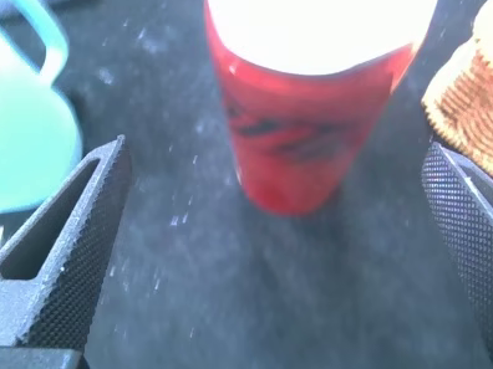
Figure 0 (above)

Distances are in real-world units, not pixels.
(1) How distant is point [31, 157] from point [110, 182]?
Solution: Approx. 9.8 cm.
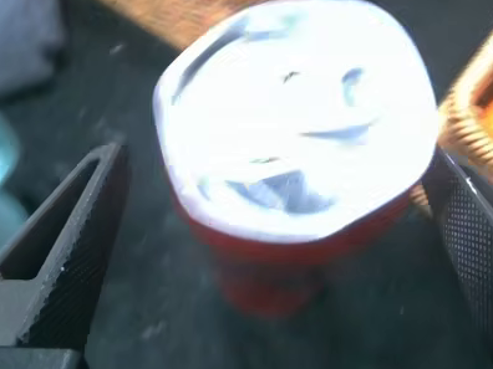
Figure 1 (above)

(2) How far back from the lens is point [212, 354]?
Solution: Approx. 19.6 cm.
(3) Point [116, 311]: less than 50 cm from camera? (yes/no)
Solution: Yes.
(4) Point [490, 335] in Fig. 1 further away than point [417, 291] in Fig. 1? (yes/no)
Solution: No.
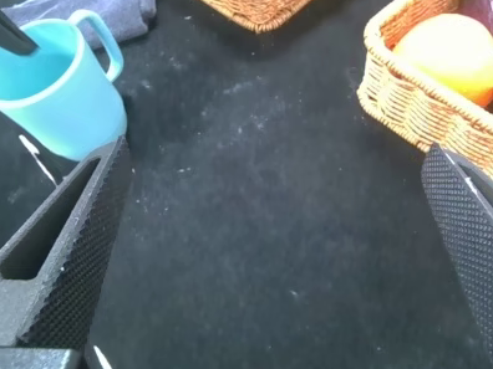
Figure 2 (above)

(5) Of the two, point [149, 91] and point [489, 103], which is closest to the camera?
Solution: Point [489, 103].
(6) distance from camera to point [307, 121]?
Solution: Approx. 33.1 cm.
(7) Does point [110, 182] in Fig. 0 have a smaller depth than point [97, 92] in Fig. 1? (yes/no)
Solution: Yes.
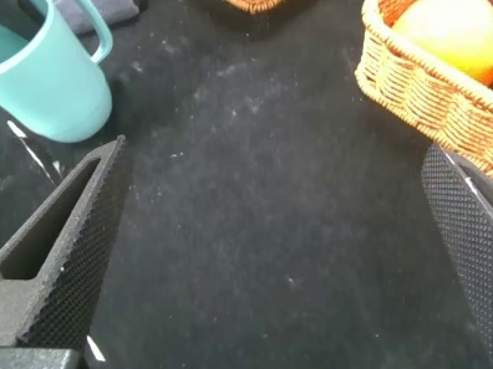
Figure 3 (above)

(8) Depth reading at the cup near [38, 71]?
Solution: Approx. 25.9 cm.
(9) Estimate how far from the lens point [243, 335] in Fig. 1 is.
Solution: Approx. 19.8 cm.
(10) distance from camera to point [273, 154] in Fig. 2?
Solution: Approx. 32.2 cm.
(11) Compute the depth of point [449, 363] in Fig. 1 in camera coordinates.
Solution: Approx. 19.1 cm.
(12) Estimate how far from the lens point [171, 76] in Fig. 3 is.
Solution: Approx. 35.6 cm.
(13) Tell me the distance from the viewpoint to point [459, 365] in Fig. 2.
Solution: Approx. 23.7 cm.
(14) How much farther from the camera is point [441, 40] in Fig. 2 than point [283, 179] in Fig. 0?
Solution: 10.4 cm.
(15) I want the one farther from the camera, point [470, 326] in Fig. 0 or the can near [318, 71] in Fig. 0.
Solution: Point [470, 326] in Fig. 0.
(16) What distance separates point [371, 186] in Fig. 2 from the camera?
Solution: Approx. 29.6 cm.
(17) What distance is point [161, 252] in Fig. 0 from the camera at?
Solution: Approx. 22.1 cm.
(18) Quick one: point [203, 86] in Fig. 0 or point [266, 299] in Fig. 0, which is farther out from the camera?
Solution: Point [203, 86] in Fig. 0.
